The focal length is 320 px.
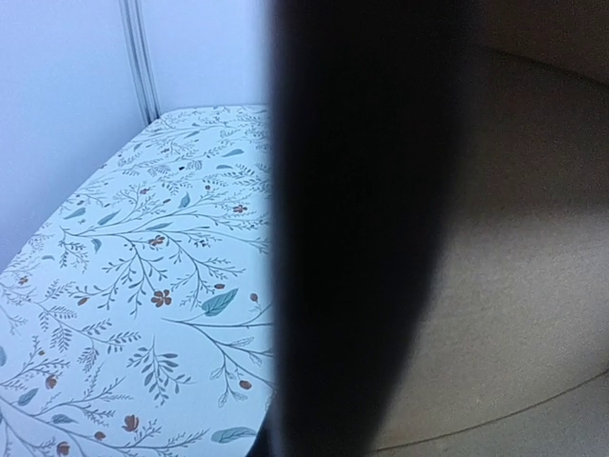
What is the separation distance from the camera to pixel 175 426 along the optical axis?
161 mm

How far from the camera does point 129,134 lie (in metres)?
0.570

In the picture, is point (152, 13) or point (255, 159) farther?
point (152, 13)

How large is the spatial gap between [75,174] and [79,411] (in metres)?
0.404

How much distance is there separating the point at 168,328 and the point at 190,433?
0.083 m

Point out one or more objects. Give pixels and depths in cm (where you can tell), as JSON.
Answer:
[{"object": "dark blurred band", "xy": [352, 239]}, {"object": "metal post", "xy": [138, 57], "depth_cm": 53.5}]

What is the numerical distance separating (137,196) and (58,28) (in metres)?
0.314

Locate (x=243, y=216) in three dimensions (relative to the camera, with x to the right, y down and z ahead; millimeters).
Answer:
(-58, -7, 320)

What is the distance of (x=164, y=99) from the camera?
61.1 centimetres

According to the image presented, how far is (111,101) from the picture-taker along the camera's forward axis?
501 millimetres

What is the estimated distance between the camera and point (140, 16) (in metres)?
0.492

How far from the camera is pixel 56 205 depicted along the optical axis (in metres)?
0.393

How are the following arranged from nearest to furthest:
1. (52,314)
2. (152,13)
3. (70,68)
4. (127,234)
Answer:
(52,314) < (127,234) < (70,68) < (152,13)

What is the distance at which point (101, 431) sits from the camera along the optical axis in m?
0.151

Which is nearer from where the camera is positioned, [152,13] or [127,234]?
[127,234]

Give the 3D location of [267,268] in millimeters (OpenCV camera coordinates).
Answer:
(-28, 36, 263)

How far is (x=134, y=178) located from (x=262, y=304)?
0.282 meters

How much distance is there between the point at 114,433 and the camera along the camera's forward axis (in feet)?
0.497
